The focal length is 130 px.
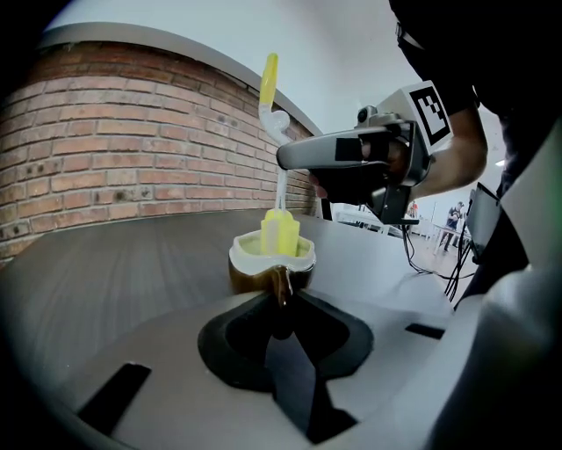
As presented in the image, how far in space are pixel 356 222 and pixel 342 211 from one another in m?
0.202

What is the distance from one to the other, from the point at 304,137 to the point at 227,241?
3.506 feet

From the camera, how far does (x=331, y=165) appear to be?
0.104 m

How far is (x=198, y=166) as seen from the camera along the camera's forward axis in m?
0.468

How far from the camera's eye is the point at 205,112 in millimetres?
409

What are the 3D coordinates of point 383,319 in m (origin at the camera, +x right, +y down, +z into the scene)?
(0.117, 0.110, 0.111)

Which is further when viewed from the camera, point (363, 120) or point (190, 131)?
point (190, 131)

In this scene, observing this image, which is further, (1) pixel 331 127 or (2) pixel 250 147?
(1) pixel 331 127

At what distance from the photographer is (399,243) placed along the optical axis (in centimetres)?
40.5

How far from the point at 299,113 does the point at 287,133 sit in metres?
0.156

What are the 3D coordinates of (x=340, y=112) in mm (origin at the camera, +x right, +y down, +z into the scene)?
(611, -1182, 1076)

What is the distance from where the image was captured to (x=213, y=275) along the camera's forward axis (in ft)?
0.558

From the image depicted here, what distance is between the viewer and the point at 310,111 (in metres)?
0.745

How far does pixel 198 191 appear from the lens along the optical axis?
19.59 inches

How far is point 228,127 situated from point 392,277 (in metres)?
0.783

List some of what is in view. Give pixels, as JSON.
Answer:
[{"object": "brush handle", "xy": [270, 87]}, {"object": "cup", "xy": [273, 260]}]

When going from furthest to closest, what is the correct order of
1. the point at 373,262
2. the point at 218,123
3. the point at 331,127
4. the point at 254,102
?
1. the point at 331,127
2. the point at 254,102
3. the point at 218,123
4. the point at 373,262

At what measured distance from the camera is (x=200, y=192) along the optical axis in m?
0.504
